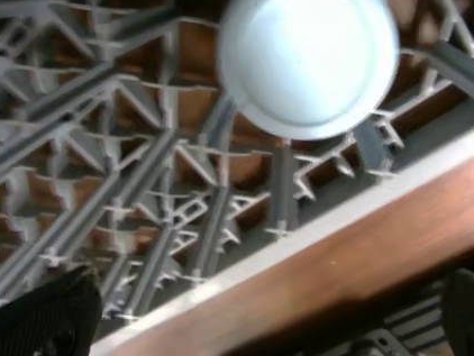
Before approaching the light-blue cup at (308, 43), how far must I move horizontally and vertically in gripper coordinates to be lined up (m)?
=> Right: 0.01 meters, then up: 0.05 meters
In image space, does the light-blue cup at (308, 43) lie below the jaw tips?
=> No
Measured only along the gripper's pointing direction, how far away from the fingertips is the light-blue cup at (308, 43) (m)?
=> About 0.05 meters
